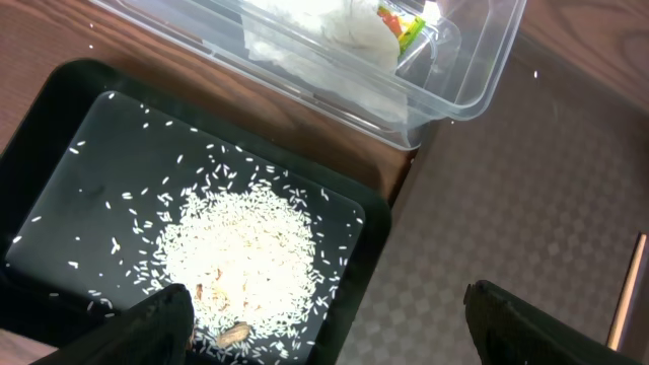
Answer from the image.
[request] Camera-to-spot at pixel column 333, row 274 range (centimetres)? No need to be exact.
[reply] 29 cm
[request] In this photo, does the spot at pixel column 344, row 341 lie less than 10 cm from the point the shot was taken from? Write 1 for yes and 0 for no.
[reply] 0
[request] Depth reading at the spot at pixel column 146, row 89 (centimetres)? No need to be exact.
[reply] 26 cm
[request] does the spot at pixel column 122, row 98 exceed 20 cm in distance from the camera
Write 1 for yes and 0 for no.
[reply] 1
